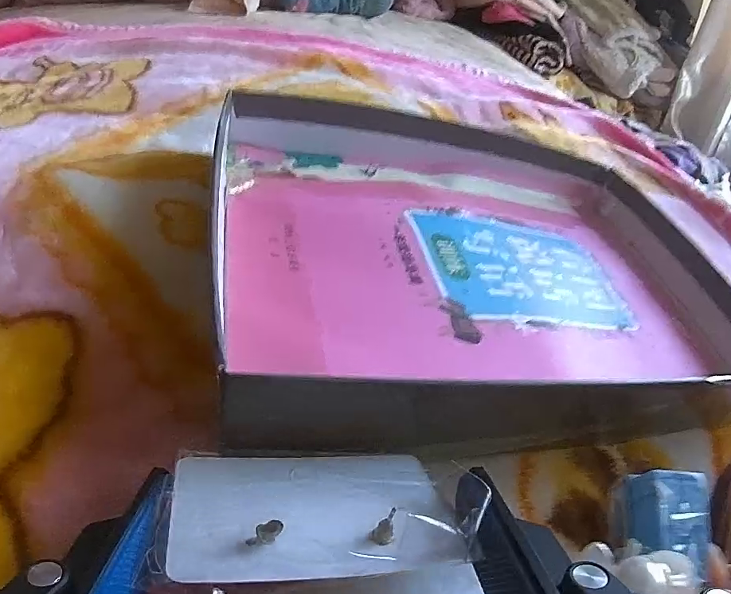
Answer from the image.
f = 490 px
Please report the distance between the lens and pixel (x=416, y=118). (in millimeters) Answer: 313 mm
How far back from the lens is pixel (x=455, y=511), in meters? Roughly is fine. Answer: 0.10 m
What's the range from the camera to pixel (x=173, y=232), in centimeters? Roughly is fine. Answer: 21 cm
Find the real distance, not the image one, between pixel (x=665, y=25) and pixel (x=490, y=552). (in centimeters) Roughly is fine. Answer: 229 cm
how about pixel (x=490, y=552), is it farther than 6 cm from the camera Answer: yes
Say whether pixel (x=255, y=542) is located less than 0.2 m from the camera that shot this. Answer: yes
